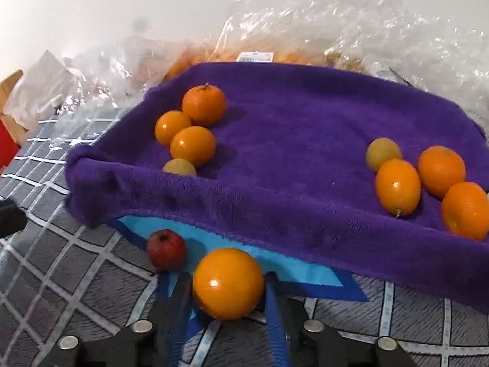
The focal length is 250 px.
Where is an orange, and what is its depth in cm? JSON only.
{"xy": [227, 279], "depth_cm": 10.2}
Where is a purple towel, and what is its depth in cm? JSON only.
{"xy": [288, 183], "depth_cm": 16.2}
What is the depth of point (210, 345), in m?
0.109
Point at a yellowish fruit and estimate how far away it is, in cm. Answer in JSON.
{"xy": [382, 148], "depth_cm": 14.3}
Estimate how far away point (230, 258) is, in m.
0.109
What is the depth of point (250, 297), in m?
0.103
